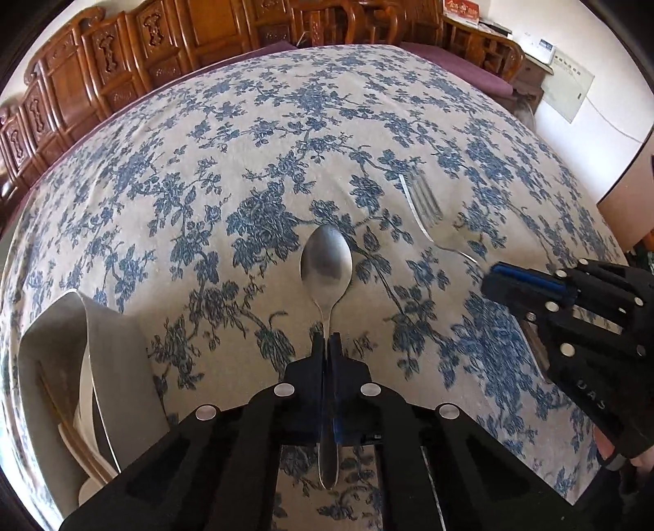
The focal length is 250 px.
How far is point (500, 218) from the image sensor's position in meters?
0.168

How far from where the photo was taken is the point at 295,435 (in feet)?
0.211

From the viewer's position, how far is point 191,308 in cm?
14.0

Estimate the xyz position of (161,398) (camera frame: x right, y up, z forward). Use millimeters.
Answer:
(-100, -73, 115)

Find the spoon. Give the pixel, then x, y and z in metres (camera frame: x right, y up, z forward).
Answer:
[326, 266], at (0.000, 0.007, 0.144)

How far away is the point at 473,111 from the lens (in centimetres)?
24.8

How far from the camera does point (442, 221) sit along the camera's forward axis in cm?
16.4

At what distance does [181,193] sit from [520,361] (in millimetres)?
288

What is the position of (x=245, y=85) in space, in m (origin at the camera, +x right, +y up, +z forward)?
(-0.120, 0.284, 0.276)

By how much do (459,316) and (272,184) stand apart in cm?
16.0

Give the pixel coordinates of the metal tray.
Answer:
[53,327]

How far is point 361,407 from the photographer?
7.3cm

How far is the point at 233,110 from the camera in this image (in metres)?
0.238

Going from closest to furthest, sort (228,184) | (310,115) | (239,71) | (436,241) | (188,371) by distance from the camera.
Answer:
(188,371), (436,241), (228,184), (310,115), (239,71)

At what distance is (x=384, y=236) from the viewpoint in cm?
15.9

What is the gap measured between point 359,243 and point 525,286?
0.343ft

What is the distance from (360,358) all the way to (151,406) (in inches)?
4.87

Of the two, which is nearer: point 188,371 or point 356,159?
point 188,371

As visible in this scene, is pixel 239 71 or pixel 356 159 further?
pixel 239 71
